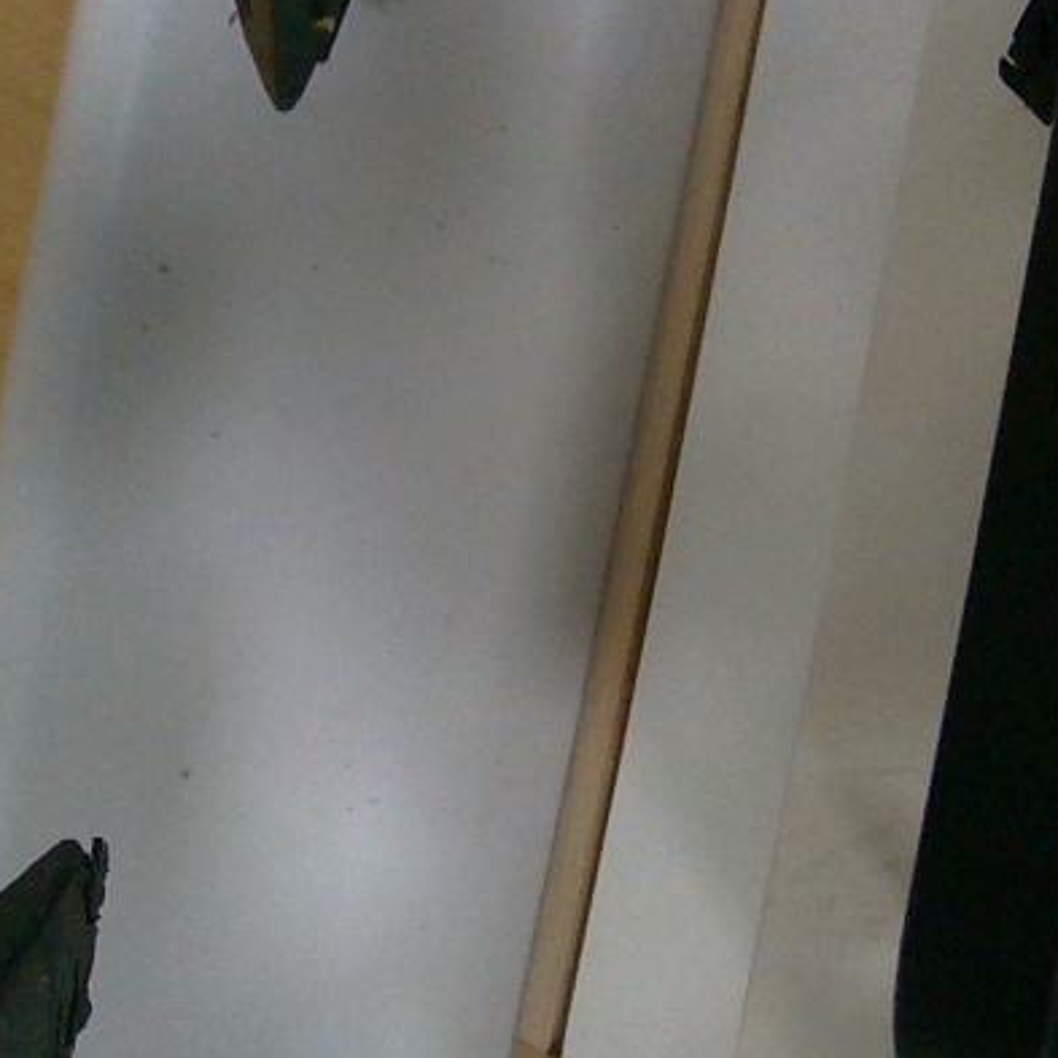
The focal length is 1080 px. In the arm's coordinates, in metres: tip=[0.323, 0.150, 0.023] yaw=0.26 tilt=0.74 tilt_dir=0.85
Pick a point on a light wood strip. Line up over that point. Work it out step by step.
Light wood strip: at (633, 620)
Where the gripper would land: (3, 628)
Offset right in the picture ≈ 0.171 m
Offset up in the picture ≈ -0.010 m
Picture right, in the arm's axes = (cos(yaw), sin(yaw)) = (cos(0.26), sin(0.26)) = (0.966, 0.257)
Picture up, in the arm's axes = (-sin(yaw), cos(yaw)) = (-0.257, 0.966)
Move = offset right * picture right + offset up * picture up = 0.171 * (0.966, 0.257) + (-0.010) * (-0.257, 0.966) = (0.168, 0.034) m
New position = tip + move = (0.323, 0.150) + (0.168, 0.034) = (0.491, 0.184) m
Length of the move = sqrt(0.168^2 + 0.034^2) = 0.171 m
Lined up before the move (within 0.02 m)? 0.171 >= 0.02, so no
